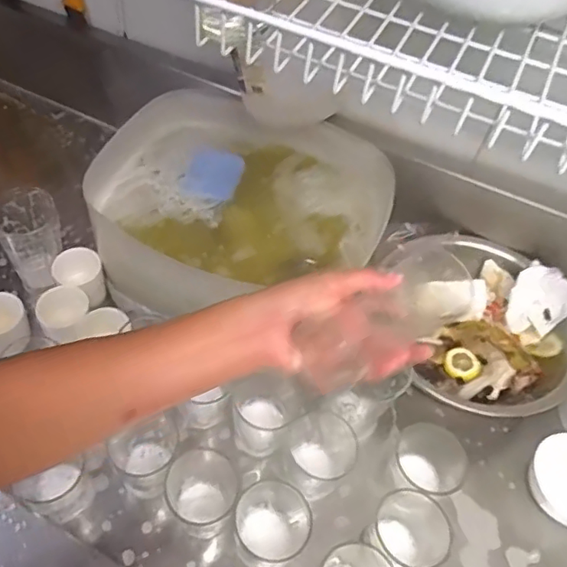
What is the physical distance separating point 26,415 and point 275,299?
0.674ft

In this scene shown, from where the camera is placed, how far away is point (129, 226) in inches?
28.96

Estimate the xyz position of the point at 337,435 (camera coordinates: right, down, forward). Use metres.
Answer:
(0.065, 0.187, 0.719)

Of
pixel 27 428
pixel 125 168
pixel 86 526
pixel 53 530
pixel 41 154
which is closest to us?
pixel 27 428

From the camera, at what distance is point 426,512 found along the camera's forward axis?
67.7 cm

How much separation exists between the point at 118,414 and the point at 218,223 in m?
0.37

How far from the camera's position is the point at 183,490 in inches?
25.20

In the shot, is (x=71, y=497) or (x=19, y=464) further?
(x=71, y=497)

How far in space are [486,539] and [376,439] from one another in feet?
0.52

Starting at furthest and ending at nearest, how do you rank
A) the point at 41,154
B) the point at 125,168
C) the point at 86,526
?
the point at 41,154 → the point at 125,168 → the point at 86,526

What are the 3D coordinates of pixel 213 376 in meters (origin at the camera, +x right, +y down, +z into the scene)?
(-0.057, 0.074, 0.455)

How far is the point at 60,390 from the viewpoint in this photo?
1.342ft

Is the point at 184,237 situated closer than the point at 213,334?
No

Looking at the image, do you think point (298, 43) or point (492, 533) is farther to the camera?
point (492, 533)

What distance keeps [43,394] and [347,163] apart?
1.763 feet

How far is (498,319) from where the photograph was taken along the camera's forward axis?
807mm

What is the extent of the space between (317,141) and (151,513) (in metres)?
0.53

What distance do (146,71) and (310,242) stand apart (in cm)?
48.1

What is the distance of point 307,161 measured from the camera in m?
0.84

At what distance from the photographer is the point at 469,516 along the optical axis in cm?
69.4

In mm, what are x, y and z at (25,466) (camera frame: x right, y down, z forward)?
(-186, 132, 402)

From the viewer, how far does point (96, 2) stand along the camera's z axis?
4.059 ft
